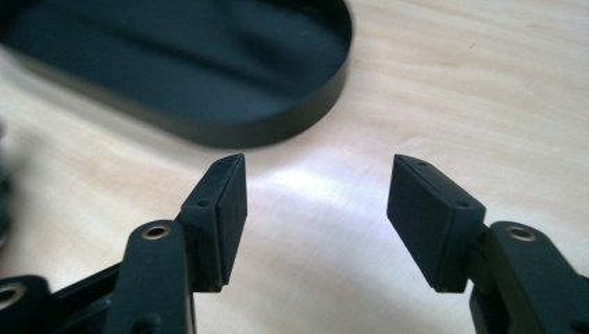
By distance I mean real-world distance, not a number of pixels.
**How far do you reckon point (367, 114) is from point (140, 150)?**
I get 14.5 centimetres.

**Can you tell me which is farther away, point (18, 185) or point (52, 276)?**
The more distant is point (18, 185).

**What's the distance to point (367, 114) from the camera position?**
Approximately 19.4 centimetres.

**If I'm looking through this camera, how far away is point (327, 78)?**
20.7 centimetres from the camera.

